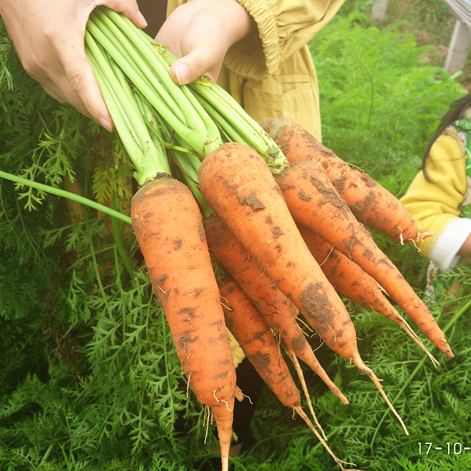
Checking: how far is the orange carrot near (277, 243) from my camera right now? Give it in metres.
about 0.355m

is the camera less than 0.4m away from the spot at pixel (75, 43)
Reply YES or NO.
YES

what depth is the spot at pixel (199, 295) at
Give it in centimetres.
about 34.7cm

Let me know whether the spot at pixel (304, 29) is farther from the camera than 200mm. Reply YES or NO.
YES

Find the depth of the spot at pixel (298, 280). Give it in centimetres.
about 35.3cm

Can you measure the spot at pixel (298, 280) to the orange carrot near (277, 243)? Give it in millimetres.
about 24mm

